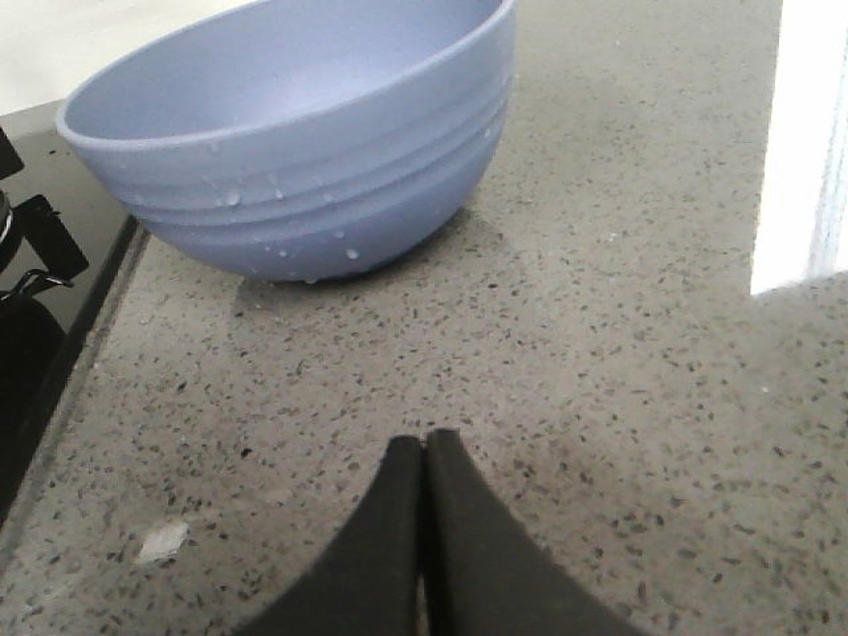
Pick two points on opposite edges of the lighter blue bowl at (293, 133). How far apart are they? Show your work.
Physical span ~ 12.3 cm
Opposite edges: (66, 141), (498, 141)
Apparent span = 498 - 66 = 432 px
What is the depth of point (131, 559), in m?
0.156
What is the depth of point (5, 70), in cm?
50.2
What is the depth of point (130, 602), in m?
0.147
